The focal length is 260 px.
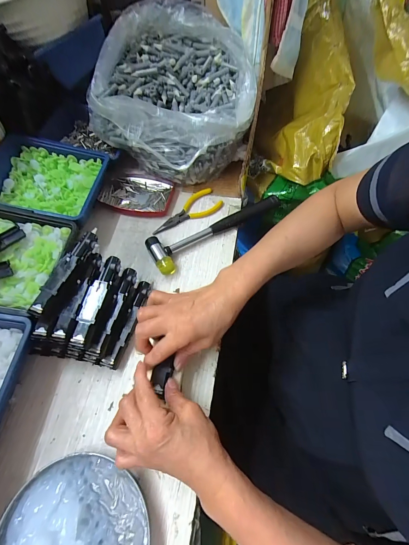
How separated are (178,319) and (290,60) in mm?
490

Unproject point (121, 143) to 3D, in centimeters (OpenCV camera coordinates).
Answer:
(-13.8, -21.6, 44.2)

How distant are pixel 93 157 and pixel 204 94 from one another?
22.3cm

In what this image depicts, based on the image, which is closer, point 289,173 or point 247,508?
point 247,508

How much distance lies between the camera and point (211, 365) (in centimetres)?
33.6

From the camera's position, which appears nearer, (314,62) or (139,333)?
(139,333)

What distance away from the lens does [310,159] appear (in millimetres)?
422

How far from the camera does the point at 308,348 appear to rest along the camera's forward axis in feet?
1.21

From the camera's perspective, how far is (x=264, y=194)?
1.699 feet

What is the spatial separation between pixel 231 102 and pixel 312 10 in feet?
0.78

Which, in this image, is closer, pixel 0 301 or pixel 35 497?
pixel 35 497

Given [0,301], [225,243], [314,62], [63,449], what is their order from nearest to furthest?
[63,449]
[0,301]
[225,243]
[314,62]

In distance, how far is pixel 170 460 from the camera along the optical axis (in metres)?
0.23

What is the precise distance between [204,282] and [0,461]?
0.31 m

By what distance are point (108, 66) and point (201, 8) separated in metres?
0.18

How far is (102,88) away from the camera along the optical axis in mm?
420

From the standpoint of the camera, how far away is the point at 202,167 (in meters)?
0.44

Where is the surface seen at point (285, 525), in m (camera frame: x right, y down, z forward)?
(0.067, 0.212, 0.221)

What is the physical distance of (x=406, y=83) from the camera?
0.43 metres

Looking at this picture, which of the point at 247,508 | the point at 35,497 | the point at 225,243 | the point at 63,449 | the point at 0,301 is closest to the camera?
the point at 247,508

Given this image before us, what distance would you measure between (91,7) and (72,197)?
364 millimetres

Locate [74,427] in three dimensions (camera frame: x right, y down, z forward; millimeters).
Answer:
(-152, 181, 309)

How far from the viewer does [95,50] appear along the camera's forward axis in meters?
0.49
